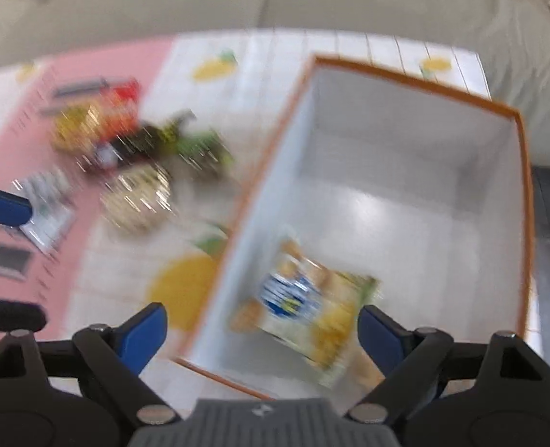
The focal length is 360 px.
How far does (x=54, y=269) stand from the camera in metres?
0.35

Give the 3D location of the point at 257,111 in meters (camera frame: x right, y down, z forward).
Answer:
(-0.021, -0.139, 0.436)

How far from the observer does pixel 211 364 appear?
0.27m

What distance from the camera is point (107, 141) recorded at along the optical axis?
0.40 meters

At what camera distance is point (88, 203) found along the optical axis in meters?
0.39

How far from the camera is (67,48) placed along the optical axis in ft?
1.94

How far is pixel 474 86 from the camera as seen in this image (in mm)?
449

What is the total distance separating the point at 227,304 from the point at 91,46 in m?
0.61

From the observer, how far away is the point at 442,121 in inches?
12.65

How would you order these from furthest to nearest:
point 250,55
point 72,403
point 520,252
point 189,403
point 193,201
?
point 250,55 > point 193,201 > point 189,403 > point 520,252 > point 72,403

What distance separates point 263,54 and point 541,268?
2.624ft

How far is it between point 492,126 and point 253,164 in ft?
0.85

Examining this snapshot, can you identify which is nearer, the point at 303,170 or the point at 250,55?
the point at 303,170

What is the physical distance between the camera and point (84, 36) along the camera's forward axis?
600mm

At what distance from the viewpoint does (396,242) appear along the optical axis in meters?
0.34

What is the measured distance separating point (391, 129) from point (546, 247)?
70.5cm

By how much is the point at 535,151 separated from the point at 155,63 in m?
0.77

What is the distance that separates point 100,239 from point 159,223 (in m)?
0.07

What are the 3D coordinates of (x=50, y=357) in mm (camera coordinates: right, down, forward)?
(-56, 34, 74)

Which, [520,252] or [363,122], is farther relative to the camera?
[363,122]

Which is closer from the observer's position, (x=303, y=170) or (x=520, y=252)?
(x=520, y=252)

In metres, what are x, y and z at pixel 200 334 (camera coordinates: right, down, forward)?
(-0.047, 0.070, 0.217)

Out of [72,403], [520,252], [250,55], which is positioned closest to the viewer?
[72,403]
